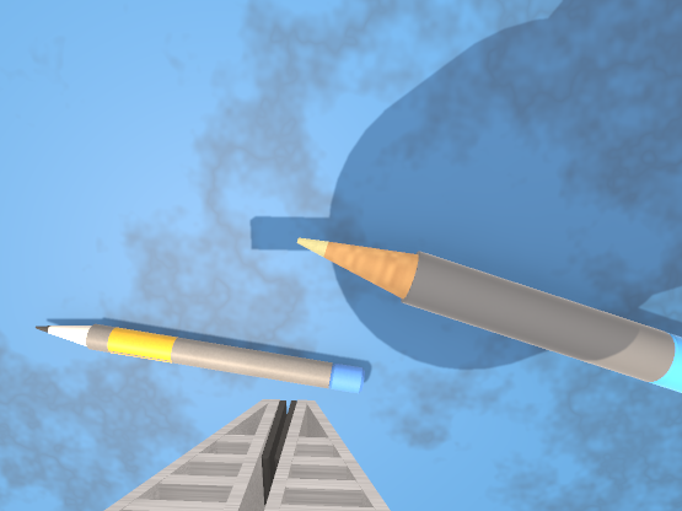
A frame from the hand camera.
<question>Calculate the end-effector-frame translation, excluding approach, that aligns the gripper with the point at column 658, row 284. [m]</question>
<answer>You'd go 0.109 meters to the right and 0.013 meters up.</answer>
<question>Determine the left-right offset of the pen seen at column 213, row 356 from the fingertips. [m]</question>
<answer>Best guess: 0.034 meters to the left.</answer>
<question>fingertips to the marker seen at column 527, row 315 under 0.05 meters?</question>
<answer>nope</answer>
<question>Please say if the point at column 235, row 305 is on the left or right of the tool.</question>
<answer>From what I can see, left.</answer>
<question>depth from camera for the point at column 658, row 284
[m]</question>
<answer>It's 0.154 meters away.</answer>
